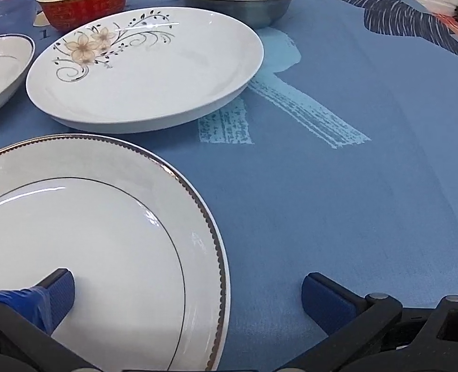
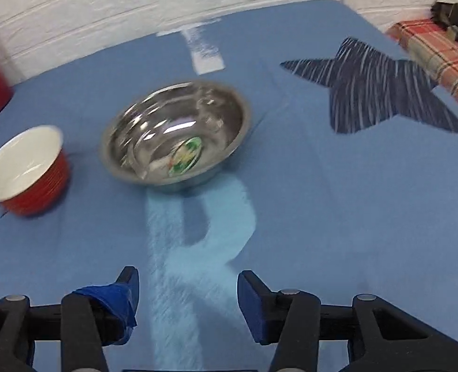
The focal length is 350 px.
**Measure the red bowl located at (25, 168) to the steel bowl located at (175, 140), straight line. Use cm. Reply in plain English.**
My estimate is 18.5 cm.

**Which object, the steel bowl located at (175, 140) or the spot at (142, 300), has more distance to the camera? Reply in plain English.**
The steel bowl located at (175, 140) lies farther out.

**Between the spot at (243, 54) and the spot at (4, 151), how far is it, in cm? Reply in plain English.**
Somewhere around 34.9 cm.

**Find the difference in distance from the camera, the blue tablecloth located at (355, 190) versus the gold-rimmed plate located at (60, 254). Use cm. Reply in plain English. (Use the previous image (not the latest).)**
Just about 4.3 cm.

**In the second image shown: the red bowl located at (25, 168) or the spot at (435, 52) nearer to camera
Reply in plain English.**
The red bowl located at (25, 168) is in front.

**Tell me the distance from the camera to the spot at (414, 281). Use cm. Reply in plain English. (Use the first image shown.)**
Depth: 15.9 cm.

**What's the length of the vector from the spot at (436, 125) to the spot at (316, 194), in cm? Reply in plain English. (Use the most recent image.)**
About 17.0 cm, straight-line.

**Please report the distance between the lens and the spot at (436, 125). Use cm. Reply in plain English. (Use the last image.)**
The camera is 32.6 cm from the spot at (436, 125).

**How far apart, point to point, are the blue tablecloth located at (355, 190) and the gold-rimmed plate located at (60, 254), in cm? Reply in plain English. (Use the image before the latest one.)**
It's about 16.6 cm.

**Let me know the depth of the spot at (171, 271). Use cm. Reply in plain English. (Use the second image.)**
About 27.2 cm.

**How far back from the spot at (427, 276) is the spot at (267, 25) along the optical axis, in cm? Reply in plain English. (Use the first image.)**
The gap is 17.6 cm.

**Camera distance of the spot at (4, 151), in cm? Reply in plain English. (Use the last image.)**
Roughly 34.5 cm.

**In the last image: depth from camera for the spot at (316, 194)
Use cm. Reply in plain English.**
Somewhere near 29.8 cm.

